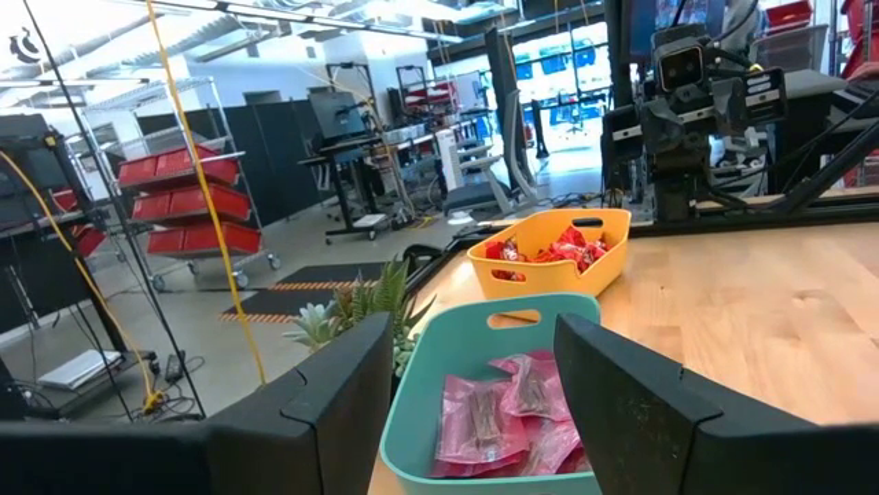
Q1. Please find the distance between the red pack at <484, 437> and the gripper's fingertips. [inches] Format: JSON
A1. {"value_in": 9.0}

